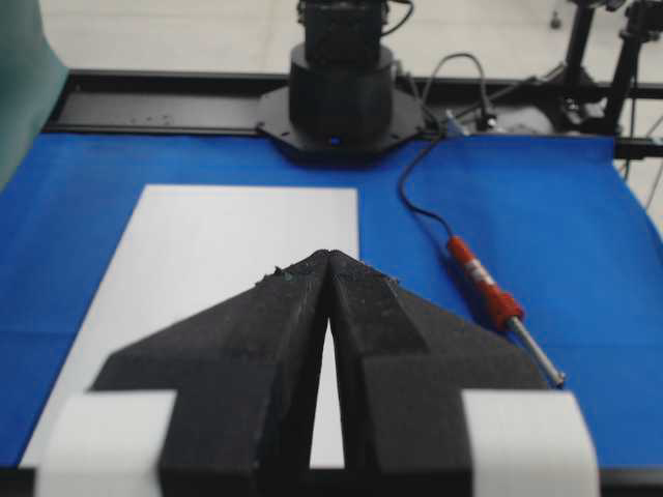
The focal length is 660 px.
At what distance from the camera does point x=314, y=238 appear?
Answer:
53.8 centimeters.
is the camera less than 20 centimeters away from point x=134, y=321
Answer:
No.
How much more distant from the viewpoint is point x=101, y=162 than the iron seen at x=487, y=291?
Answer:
18.4 centimeters.
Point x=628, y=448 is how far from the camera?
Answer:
37.6 centimeters.
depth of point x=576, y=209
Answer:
58.1 centimeters.
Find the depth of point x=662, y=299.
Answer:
47.9 centimeters.
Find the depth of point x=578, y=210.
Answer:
58.0 centimeters.
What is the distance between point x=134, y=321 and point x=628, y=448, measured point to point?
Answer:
32.2 centimeters.
